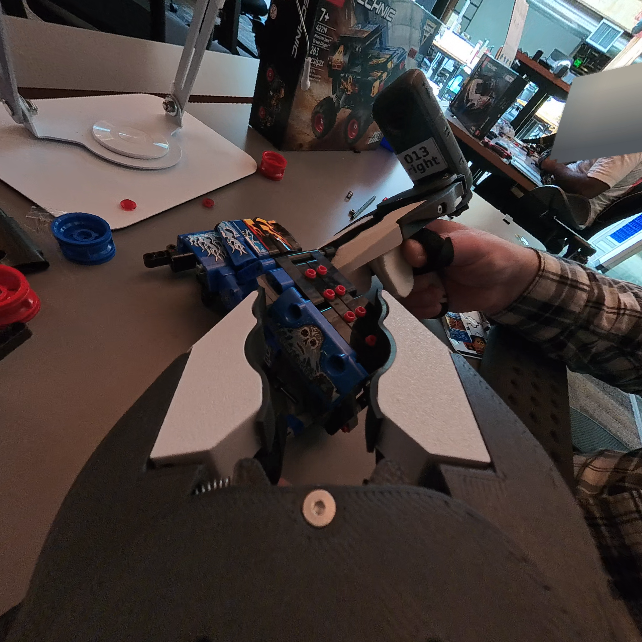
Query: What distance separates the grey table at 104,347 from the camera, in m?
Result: Looks like 0.163 metres.
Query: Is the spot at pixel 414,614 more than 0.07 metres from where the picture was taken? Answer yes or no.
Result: No
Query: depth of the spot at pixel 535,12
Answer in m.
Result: It's roughly 3.963 metres from the lens.
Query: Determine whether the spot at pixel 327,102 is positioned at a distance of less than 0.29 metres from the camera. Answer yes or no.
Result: No
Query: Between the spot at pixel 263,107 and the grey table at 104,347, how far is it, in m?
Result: Just about 0.379 metres.
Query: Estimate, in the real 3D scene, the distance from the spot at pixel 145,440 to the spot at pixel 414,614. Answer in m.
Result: ~0.062 metres
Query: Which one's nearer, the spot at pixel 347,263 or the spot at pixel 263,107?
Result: The spot at pixel 347,263, by the look of it.
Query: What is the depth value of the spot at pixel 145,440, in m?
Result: Close to 0.064 metres.
